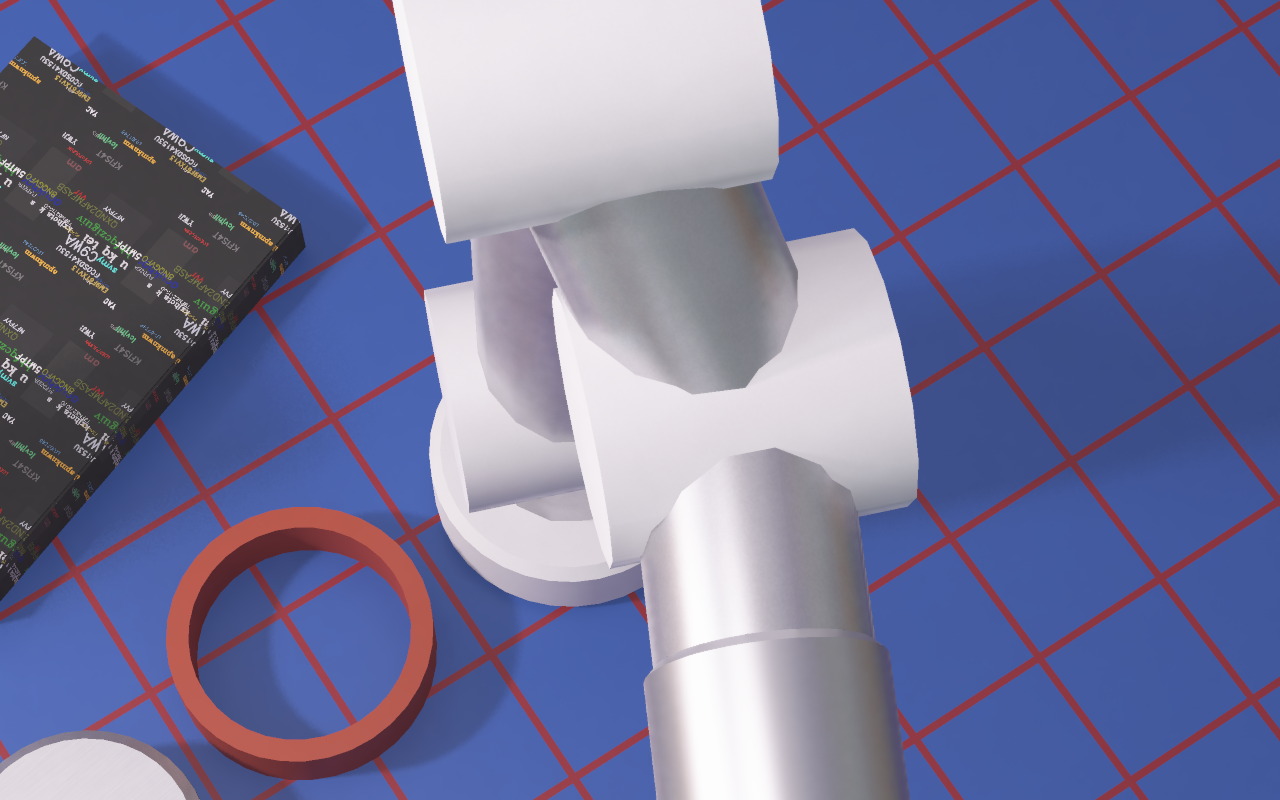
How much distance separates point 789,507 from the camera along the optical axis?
2.547ft

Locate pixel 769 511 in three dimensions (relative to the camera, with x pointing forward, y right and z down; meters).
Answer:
(0.775, 0.032, 0.028)

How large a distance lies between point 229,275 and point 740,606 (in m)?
0.401

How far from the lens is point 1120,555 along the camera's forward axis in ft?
3.619

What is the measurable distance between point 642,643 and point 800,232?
169 millimetres

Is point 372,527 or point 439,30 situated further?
point 372,527

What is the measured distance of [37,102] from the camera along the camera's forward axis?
1142 mm

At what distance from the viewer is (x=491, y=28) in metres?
0.709

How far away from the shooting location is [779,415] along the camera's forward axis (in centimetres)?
77.9

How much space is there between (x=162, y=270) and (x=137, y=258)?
0.010m

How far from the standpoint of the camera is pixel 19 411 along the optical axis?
109.6 cm

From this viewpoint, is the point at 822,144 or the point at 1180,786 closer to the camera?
the point at 1180,786

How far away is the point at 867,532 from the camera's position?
110.6 cm

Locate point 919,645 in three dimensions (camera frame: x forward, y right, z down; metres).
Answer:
(1.090, 0.098, 0.086)

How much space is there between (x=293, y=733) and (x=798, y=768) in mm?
363

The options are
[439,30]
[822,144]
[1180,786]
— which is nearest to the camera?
[439,30]

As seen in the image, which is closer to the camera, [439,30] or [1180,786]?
[439,30]

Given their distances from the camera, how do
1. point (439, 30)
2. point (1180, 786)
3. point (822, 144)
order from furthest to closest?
point (822, 144), point (1180, 786), point (439, 30)

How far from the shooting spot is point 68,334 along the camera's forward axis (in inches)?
43.61

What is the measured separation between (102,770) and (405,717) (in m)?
0.104

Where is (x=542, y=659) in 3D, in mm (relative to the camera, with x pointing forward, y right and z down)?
(1087, -34, 90)

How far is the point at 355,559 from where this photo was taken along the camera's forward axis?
1100 millimetres

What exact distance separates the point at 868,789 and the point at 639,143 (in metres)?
0.167
